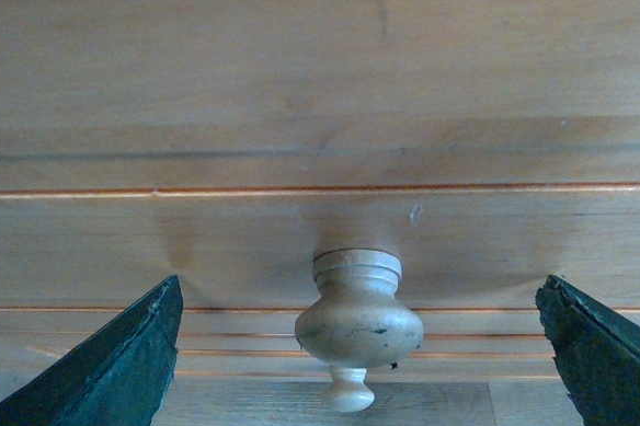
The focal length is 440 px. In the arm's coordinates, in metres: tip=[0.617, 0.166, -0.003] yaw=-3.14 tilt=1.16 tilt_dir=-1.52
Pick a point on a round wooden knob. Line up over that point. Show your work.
Round wooden knob: pixel (358, 320)
Where the gripper would land: (352, 286)
Offset right in the picture: about 0.001 m
Offset up in the picture: about -0.015 m
Picture right, in the arm's axes = (cos(yaw), sin(yaw)) = (cos(-3.14), sin(-3.14)) = (-1.000, -0.002)
Picture up, in the arm's axes = (-sin(yaw), cos(yaw)) = (0.002, -1.000)
Move = offset right * picture right + offset up * picture up = 0.001 * (-1.000, -0.002) + (-0.015) * (0.002, -1.000) = (-0.001, 0.015) m
Target = tip + move = (0.617, 0.166) + (-0.001, 0.015) = (0.616, 0.181) m
Length of the move = sqrt((-0.001)^2 + 0.015^2) = 0.015 m
Lined up already (within 0.02 m)? 0.015 < 0.02, so yes
